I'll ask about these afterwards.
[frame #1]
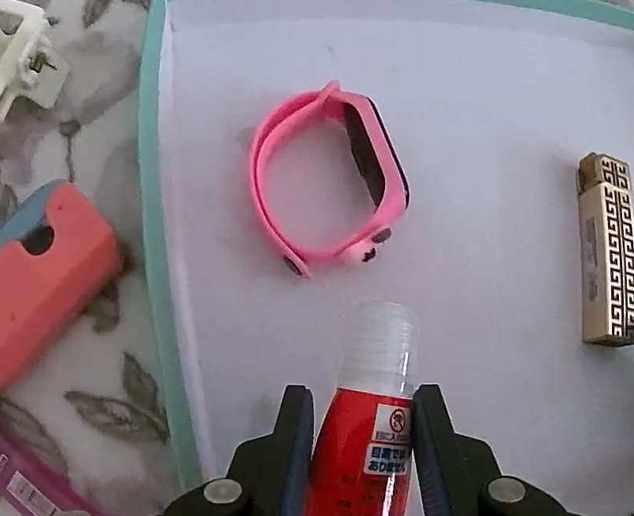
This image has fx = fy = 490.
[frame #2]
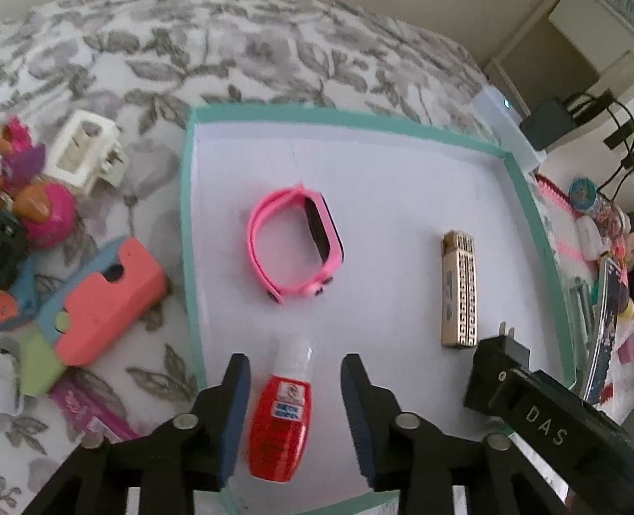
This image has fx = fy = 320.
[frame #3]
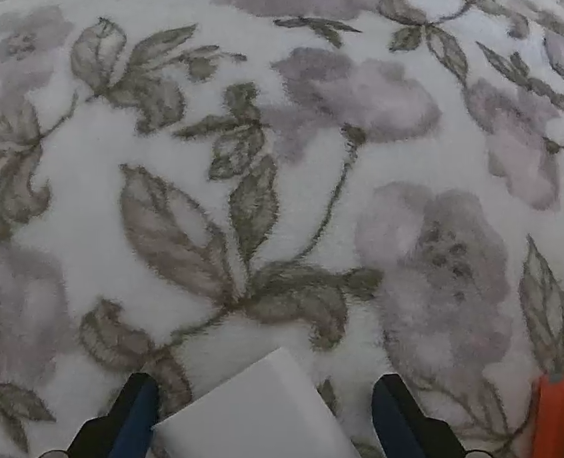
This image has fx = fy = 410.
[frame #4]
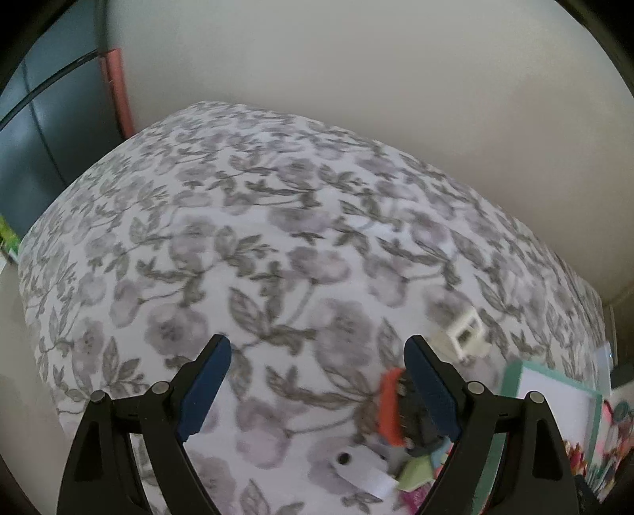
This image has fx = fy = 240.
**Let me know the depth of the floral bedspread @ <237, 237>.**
0.273 m

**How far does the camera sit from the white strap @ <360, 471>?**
0.128 m

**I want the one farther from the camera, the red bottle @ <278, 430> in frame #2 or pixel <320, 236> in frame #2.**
pixel <320, 236> in frame #2

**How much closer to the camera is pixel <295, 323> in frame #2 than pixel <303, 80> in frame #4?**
0.268 m

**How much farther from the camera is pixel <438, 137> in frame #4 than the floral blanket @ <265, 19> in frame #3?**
0.214 m

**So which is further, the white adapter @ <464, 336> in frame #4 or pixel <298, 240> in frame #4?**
pixel <298, 240> in frame #4

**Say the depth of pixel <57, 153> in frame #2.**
0.130 m

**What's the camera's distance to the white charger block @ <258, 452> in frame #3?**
0.088 m

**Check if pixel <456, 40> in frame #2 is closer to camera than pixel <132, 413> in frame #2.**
no

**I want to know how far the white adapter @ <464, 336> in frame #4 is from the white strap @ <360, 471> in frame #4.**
0.166 m

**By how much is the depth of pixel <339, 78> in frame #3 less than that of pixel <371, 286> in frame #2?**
0.030 m

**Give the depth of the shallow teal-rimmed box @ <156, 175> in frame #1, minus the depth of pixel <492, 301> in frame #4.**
-0.114 m

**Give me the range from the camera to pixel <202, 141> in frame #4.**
0.404 m

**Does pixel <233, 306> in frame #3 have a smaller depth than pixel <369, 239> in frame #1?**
yes

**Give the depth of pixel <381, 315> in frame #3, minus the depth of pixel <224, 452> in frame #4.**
-0.025 m

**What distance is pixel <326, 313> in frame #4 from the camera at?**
0.234 m

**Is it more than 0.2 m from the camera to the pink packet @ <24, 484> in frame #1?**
no

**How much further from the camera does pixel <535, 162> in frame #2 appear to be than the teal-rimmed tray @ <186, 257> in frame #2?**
0.170 m

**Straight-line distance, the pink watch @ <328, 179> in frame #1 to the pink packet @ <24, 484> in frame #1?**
0.147 m

